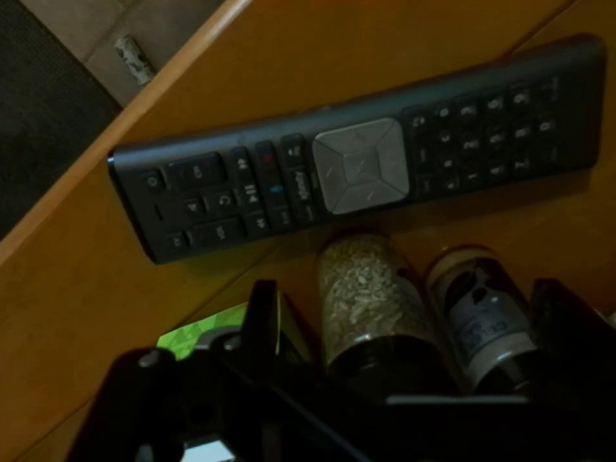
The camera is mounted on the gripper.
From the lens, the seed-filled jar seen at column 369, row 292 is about 17.8 centimeters away.
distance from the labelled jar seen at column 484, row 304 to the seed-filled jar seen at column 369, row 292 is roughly 4.8 centimeters
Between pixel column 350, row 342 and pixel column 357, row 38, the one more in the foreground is pixel column 350, row 342.
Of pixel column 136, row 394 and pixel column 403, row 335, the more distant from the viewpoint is pixel column 403, row 335.
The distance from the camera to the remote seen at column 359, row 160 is 17.7 centimeters.
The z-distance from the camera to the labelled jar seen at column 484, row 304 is 18.7 centimeters.
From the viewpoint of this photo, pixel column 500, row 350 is 16.4 centimeters away.
